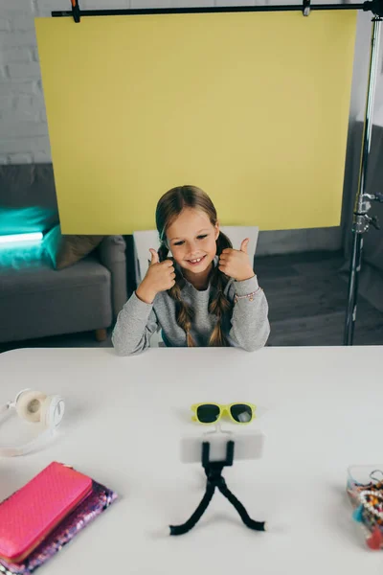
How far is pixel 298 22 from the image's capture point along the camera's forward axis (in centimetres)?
126

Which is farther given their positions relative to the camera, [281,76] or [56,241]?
[56,241]

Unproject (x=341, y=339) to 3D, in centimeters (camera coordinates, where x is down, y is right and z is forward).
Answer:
(25, 71, 247)

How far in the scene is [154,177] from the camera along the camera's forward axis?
4.58 ft

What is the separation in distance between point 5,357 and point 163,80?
78 cm

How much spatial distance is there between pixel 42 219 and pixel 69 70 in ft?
4.81

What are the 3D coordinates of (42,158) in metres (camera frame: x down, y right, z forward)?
(-0.74, -0.86, 2.98)

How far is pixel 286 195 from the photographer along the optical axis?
1.42 m

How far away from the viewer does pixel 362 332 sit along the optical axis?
2537 mm

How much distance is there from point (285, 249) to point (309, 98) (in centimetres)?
232

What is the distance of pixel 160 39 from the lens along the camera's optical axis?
1266 millimetres

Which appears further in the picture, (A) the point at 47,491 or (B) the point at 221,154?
(B) the point at 221,154

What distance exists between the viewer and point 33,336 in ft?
7.92

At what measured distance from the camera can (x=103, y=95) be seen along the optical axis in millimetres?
1321

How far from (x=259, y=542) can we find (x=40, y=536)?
0.31 m

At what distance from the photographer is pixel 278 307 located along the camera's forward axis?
2824 millimetres

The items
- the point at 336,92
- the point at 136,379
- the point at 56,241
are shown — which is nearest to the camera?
the point at 136,379

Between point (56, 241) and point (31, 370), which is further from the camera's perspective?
point (56, 241)

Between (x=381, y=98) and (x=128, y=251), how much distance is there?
178cm

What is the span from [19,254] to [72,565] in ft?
6.64

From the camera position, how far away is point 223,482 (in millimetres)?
804

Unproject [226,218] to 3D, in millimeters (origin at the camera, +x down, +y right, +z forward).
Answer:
(-189, 96, 1433)

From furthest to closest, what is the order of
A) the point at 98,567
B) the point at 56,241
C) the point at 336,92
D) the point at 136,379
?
the point at 56,241 → the point at 336,92 → the point at 136,379 → the point at 98,567
